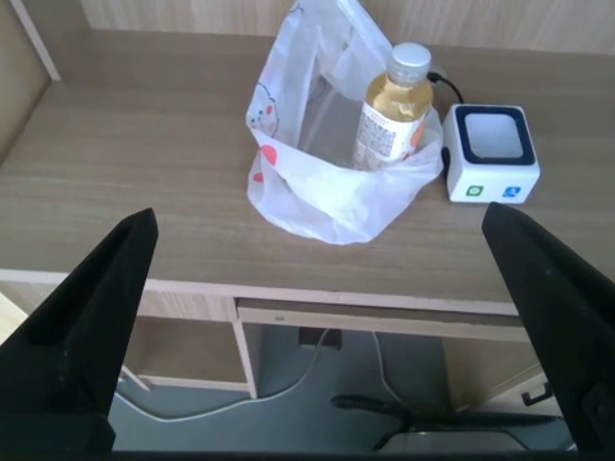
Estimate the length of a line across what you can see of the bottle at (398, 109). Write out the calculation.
True size ≈ 6.1 cm
Endpoints: (366, 99), (424, 118)
Apparent size = √((424 - 366)² + (118 - 99)²) = 61 px
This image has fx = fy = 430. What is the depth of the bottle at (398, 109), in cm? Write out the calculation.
Depth = focal length · true size / apparent size = 430 · 6.1 / 61 = 43.0 cm
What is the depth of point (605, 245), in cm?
48.7
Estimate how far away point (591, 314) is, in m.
0.084
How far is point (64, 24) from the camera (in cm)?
63.7
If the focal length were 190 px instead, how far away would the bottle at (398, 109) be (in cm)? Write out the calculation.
Depth = focal length · true size / apparent size = 190 · 6.1 / 61 = 19.0 cm
